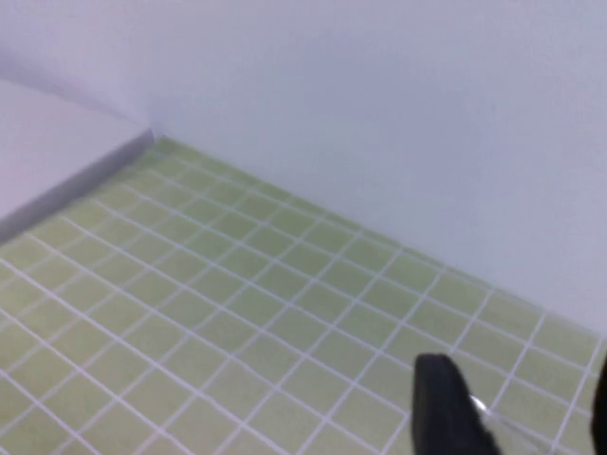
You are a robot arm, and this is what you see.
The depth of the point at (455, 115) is 44.9 centimetres.
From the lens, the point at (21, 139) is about 67.8 centimetres away.
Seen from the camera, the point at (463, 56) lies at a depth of 41.9 centimetres.
